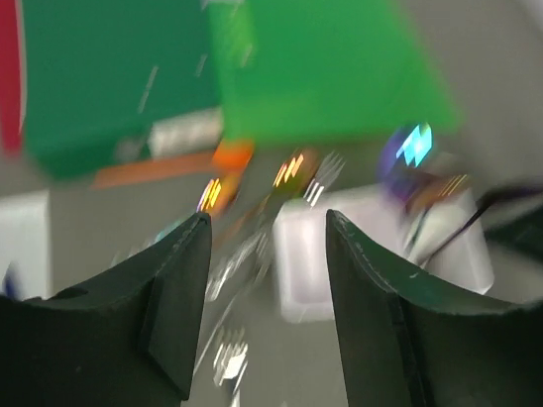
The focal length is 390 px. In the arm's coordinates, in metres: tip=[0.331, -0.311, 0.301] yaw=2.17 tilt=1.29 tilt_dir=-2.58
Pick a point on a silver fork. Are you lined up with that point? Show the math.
Silver fork: at (331, 166)
Spot straight below the gripper: (239, 295)
Error right in the picture ≈ 0.103 m
Error up in the picture ≈ 0.146 m
Picture right, in the arm's axes = (cos(yaw), sin(yaw)) = (cos(2.17), sin(2.17)) = (-0.564, 0.826)
Picture up, in the arm's axes = (-sin(yaw), cos(yaw)) = (-0.826, -0.564)
Move = error right × picture right + error up × picture up = 0.103 × (-0.564, 0.826) + 0.146 × (-0.826, -0.564) = (-0.179, 0.003) m
Goal = tip + move = (0.331, -0.311) + (-0.179, 0.003) = (0.152, -0.308) m
Distance to move = √((-0.179)² + 0.003²) = 0.179 m
Lined up (within 0.02 m)? 0.179 ≥ 0.02, so no
